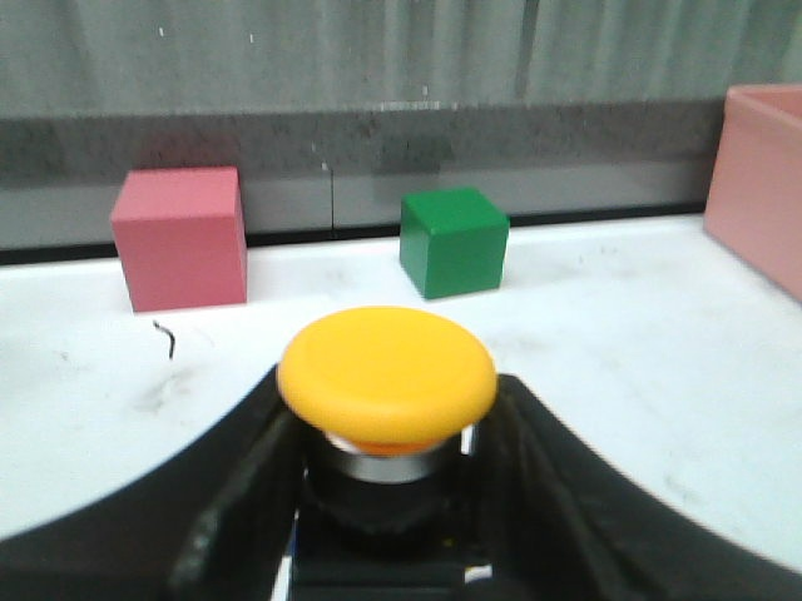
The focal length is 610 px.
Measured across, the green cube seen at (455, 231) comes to 66 mm.
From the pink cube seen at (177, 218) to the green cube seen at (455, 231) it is 144 mm.
